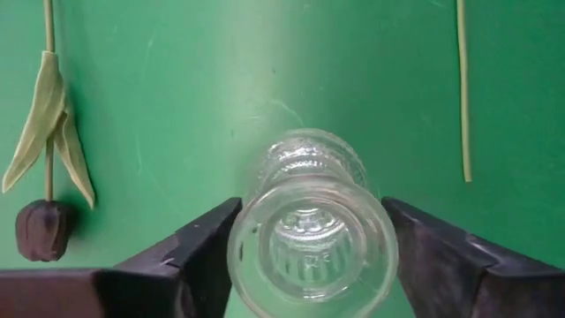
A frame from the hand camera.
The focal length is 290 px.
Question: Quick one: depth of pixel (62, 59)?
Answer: 21.6 cm

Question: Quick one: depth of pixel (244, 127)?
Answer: 21.5 cm

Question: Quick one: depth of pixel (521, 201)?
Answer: 20.9 cm

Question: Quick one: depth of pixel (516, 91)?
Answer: 20.0 cm

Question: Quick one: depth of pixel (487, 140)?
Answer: 20.5 cm

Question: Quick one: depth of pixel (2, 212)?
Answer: 23.5 cm

